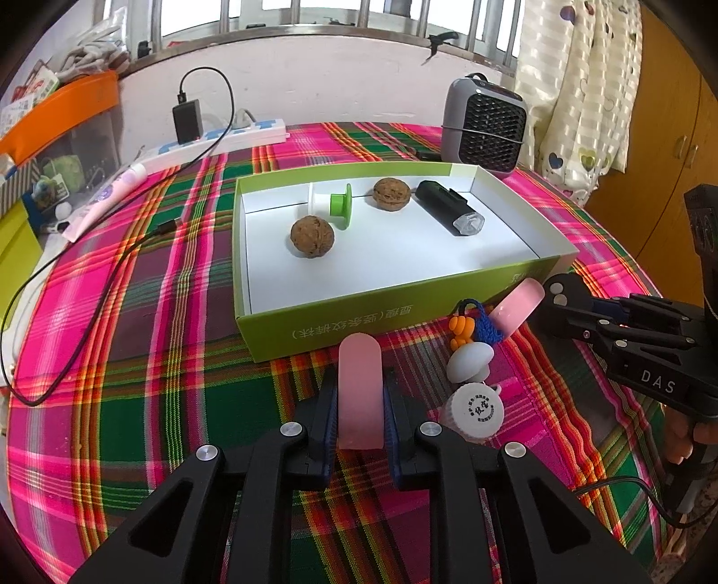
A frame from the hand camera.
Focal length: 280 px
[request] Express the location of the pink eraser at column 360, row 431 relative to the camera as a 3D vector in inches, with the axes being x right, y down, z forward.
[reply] (0.0, 1.8, 3.7)
